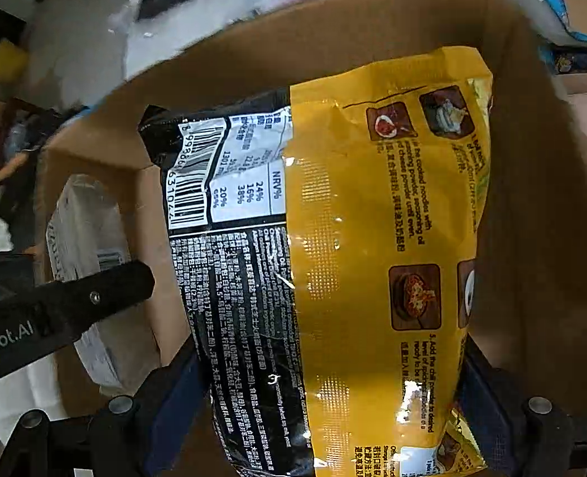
**Determine whether the point at column 80, row 225 or pixel column 390, row 49 is closer to the camera.**
The point at column 80, row 225

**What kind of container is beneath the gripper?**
A brown open box

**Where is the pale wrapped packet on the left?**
Inside the brown box

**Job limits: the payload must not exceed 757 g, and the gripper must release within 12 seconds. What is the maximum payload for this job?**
The maximum payload is 757 g.

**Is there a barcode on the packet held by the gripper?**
Yes, there is

